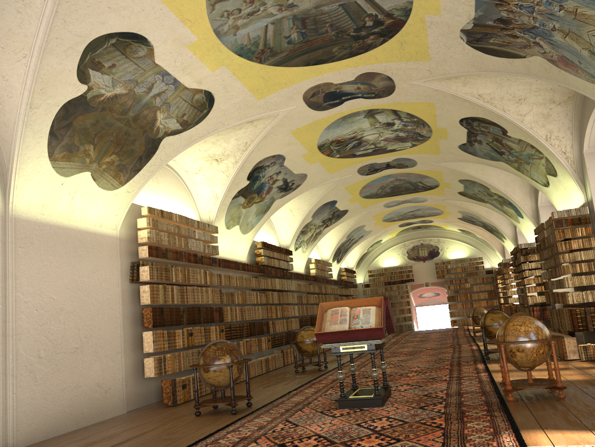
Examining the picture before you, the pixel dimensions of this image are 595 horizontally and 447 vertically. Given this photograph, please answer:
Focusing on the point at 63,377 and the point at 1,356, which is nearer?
the point at 1,356

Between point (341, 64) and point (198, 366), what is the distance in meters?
7.53

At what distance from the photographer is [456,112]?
14550mm

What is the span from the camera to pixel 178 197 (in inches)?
611

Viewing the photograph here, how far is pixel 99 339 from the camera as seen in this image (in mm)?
11101

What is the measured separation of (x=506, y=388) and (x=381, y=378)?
4.70 meters

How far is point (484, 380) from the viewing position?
10.9 meters

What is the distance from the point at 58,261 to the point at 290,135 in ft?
25.7

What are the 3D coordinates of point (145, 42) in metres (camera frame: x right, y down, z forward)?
(-2.78, -3.49, 9.42)

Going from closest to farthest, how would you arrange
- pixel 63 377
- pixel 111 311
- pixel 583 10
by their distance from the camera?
pixel 583 10 < pixel 63 377 < pixel 111 311

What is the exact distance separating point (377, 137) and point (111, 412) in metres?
11.7

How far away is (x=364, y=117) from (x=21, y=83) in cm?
970

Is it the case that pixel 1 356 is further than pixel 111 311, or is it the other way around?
pixel 111 311

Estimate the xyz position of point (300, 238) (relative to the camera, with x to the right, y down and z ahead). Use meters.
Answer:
(0.15, 0.22, 24.89)

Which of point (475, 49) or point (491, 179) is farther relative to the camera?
point (491, 179)

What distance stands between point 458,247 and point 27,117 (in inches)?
1351

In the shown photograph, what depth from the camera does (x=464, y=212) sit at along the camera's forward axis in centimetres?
2978

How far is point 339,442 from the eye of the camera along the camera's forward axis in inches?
273

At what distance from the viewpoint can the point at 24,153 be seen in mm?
9268

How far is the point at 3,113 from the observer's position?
29.3 feet

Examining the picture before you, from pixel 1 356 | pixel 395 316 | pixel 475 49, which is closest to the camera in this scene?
pixel 1 356

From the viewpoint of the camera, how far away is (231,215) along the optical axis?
1744cm

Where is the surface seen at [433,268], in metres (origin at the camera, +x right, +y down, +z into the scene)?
(10.29, 2.63, 39.08)
